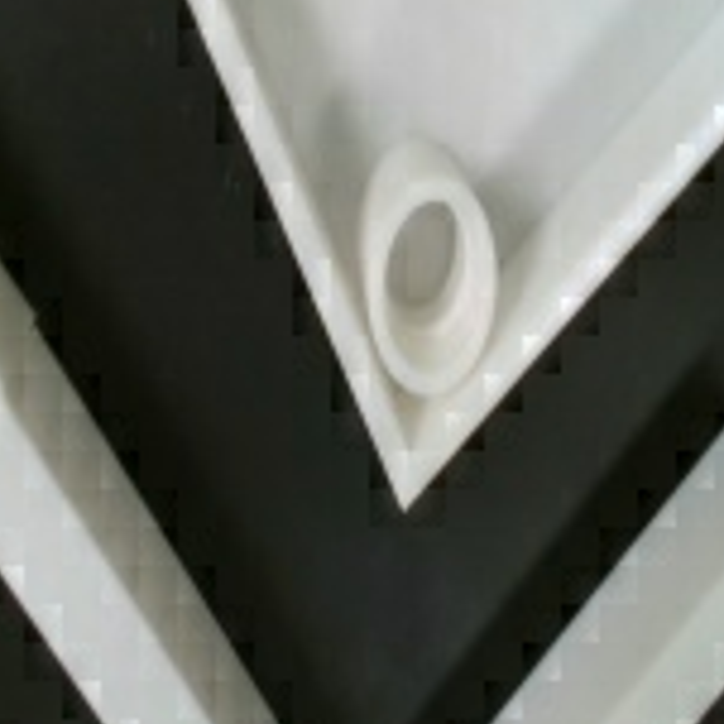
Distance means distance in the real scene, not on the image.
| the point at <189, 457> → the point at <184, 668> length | 34 mm |
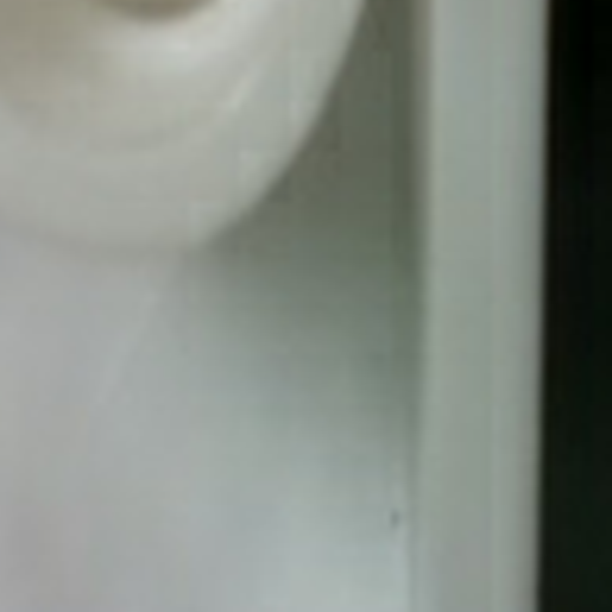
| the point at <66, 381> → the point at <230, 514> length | 16 mm |
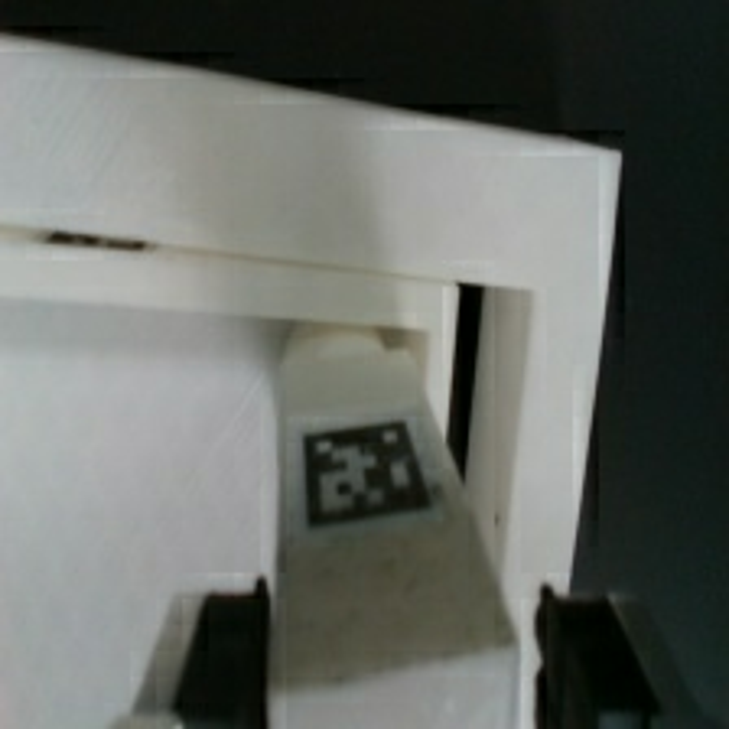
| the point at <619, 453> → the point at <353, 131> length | 114 mm |
